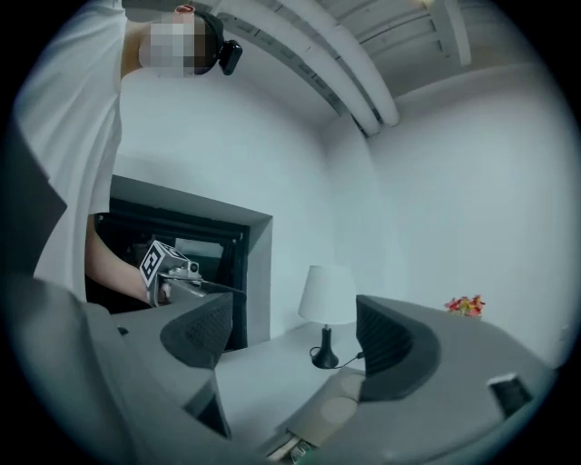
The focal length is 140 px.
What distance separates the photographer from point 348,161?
1.098m

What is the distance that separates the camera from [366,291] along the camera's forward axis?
826 mm

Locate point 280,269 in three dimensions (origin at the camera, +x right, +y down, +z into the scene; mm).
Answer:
(-58, 197, 662)

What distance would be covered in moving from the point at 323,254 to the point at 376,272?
0.380 m

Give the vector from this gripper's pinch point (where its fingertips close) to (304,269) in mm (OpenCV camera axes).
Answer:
(82, 179, 671)

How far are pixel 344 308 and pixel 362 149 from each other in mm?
1218

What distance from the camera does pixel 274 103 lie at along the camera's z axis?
0.915 metres

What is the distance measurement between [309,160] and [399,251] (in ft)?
3.259

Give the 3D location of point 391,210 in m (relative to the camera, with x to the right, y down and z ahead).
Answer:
(0.792, -0.153, 0.938)

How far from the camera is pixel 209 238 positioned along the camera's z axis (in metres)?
0.685

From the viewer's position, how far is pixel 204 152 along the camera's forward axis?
500 mm

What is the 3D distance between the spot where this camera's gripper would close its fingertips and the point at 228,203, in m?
0.540

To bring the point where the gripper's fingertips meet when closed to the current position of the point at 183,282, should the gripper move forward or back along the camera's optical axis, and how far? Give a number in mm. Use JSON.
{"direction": "forward", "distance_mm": 63}

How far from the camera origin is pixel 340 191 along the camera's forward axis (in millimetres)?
1113

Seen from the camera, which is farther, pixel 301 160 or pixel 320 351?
pixel 301 160

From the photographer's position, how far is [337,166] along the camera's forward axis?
1178mm

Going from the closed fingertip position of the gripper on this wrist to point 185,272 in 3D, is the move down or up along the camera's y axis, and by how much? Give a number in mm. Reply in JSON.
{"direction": "down", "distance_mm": 25}

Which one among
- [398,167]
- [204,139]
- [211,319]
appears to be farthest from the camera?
[398,167]

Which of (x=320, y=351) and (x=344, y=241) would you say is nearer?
(x=320, y=351)

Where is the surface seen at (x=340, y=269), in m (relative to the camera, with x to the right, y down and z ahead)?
(0.149, 0.121, 0.394)

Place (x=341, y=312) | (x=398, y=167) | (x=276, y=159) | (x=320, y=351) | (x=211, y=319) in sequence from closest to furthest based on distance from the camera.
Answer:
(x=211, y=319), (x=341, y=312), (x=320, y=351), (x=276, y=159), (x=398, y=167)

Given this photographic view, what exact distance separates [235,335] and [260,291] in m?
0.373

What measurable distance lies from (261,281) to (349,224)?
75.7 cm

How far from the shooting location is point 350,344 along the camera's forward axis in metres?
0.456

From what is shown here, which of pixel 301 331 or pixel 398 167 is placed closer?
pixel 301 331

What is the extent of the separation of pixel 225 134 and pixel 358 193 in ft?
3.210

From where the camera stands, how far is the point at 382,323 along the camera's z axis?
0.175ft
